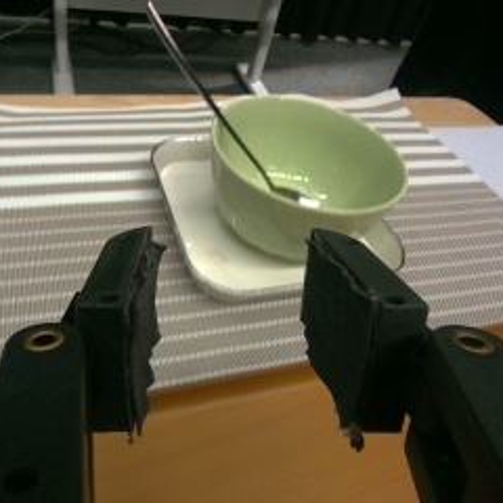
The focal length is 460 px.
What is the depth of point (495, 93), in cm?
123.1
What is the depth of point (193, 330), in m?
0.252
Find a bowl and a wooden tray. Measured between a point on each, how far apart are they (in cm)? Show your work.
Bowl: pixel (325, 156), depth ≈ 32.3 cm
Wooden tray: pixel (242, 443), depth ≈ 20.9 cm
Gap in the image plane ≈ 17.2 cm
Depth gap = 32.3 − 20.9 = 11.4 cm
Distance = √(gap in the image plane² + depth gap²) = √(17.2² + 11.4²) = 20.6 cm
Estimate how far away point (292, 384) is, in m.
0.233
